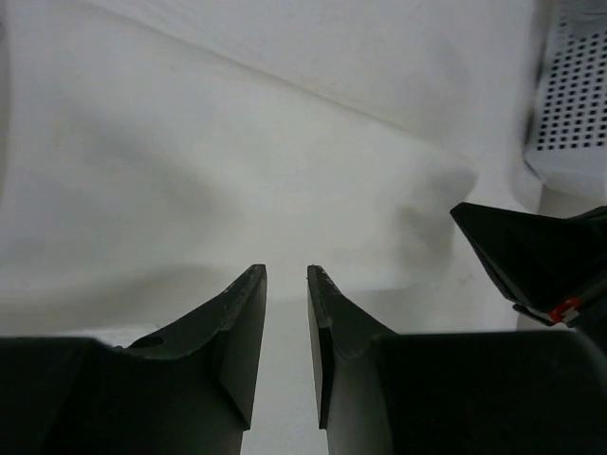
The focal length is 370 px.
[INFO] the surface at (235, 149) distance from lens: 0.183 metres
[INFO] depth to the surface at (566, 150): 0.485 metres
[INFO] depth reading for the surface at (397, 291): 0.322 metres
